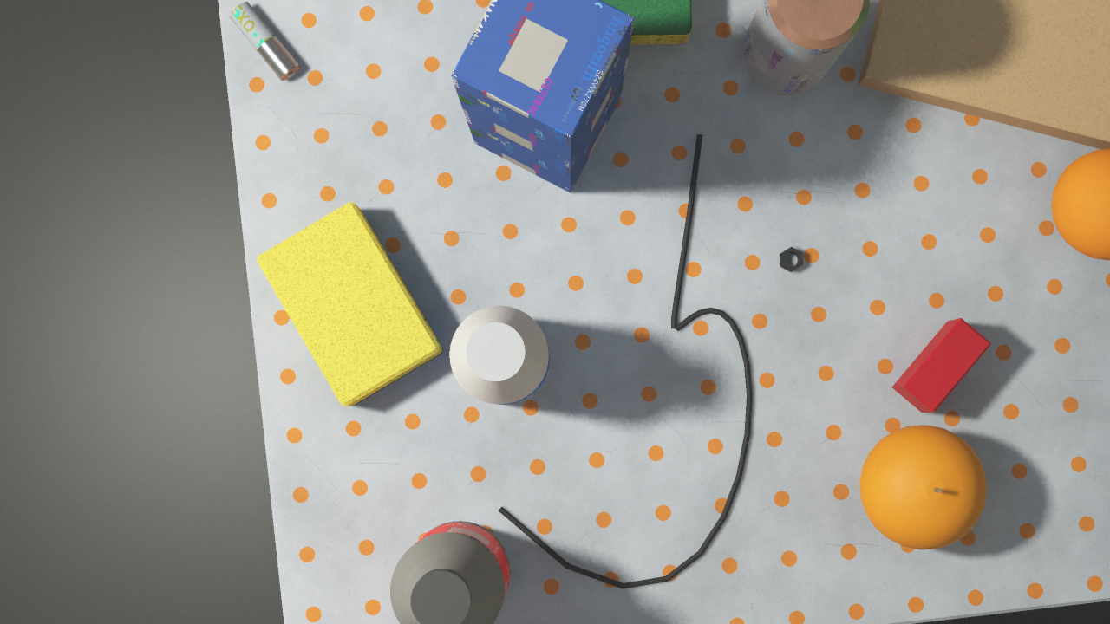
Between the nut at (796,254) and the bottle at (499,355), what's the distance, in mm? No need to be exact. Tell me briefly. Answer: Somewhere around 228 millimeters.
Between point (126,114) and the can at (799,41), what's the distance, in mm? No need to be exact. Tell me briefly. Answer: Somewhere around 1145 millimeters.
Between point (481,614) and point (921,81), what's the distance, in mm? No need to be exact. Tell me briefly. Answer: Somewhere around 399 millimeters.
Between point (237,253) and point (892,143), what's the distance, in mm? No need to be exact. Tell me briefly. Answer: Somewhere around 999 millimeters.
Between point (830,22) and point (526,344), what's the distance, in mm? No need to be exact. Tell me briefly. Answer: Somewhere around 229 millimeters.
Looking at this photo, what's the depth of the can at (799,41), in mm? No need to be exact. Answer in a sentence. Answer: I'd estimate 852 millimeters.
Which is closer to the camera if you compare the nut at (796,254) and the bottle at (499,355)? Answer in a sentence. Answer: The bottle is closer to the camera.
